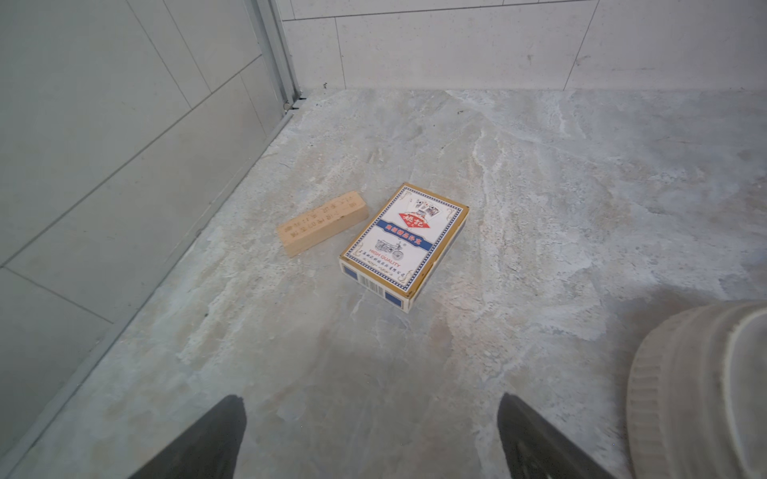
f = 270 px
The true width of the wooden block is 2.7 cm.
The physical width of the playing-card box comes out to 5.6 cm.
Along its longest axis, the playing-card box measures 8.4 cm.
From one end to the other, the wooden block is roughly 7.2 cm.
